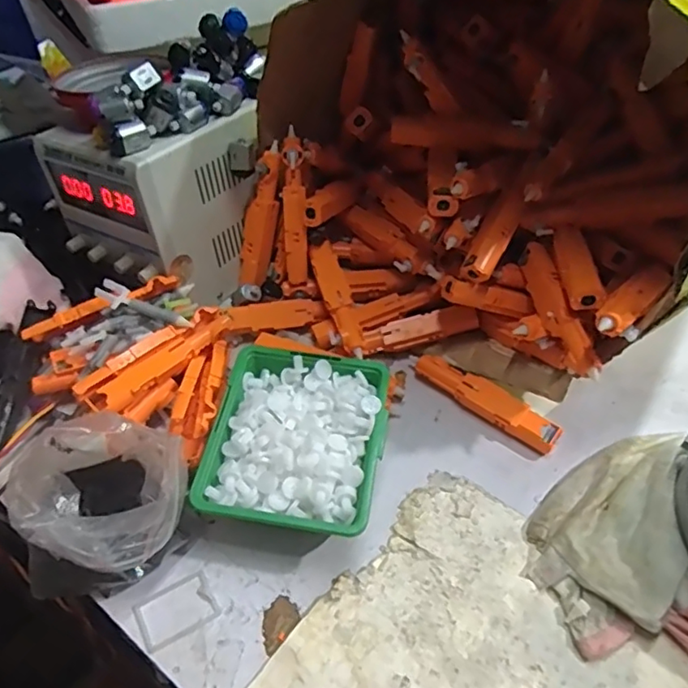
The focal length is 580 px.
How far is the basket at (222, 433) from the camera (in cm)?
40.1
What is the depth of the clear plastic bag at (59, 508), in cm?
35.1
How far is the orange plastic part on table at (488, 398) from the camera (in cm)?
45.9
